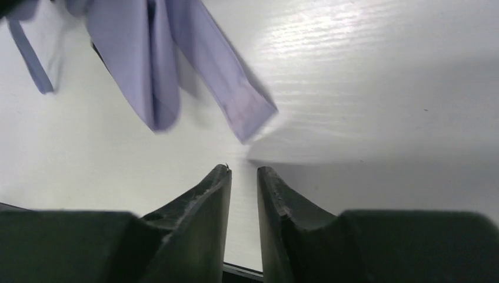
Question: The gripper needs to line up with the strap located at column 26, row 56; what side-to-side move does that take?
[A] right 21.8 cm
[B] left 21.8 cm
Answer: B

Question: Is the strap located at column 26, row 56 beyond where the jaws end up after a 6 cm advance along their pointing direction?
[A] No
[B] Yes
Answer: B

